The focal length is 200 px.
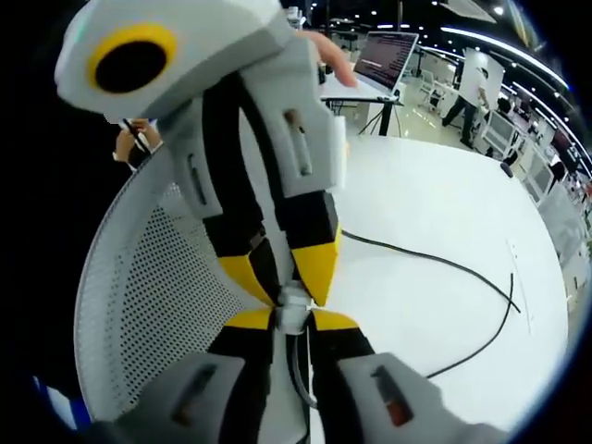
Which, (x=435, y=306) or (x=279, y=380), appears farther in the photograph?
(x=435, y=306)

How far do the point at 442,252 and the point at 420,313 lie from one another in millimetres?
136

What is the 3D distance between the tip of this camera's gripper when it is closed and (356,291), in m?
0.175

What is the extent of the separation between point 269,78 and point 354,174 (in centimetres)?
41.5

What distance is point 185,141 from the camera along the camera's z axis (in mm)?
73

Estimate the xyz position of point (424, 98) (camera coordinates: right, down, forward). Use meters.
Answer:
(3.002, -2.937, 3.101)

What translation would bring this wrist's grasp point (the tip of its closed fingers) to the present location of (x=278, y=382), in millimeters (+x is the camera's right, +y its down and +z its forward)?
(-26, 147, 69)

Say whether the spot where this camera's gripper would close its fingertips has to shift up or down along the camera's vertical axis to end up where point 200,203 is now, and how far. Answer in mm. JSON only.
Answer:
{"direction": "up", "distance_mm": 72}

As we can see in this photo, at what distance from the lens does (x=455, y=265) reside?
0.907 feet

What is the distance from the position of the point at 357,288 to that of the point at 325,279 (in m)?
0.217

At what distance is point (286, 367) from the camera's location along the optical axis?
21.0cm

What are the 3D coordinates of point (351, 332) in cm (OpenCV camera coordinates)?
(2.5, 4.9, 7.5)

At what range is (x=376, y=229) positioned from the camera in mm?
338

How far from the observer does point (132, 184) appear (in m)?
0.119

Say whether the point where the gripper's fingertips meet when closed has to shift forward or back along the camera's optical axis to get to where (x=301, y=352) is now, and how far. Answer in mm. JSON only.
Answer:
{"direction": "forward", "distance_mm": 99}

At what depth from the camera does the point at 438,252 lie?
0.977ft

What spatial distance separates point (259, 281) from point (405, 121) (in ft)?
11.380

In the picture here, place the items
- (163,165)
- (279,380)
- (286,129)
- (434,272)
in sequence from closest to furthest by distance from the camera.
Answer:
1. (286,129)
2. (163,165)
3. (279,380)
4. (434,272)

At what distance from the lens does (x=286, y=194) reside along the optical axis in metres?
0.073

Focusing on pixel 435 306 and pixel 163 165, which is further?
pixel 435 306

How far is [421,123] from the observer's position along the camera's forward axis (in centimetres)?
254.5

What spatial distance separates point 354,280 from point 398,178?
0.964ft

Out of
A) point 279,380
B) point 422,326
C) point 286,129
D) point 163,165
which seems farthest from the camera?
point 422,326

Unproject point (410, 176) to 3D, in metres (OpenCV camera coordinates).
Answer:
(0.298, -0.125, 0.434)

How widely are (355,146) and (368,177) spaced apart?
14.3 centimetres

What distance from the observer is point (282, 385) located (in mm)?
192

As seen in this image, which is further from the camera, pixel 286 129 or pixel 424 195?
pixel 424 195
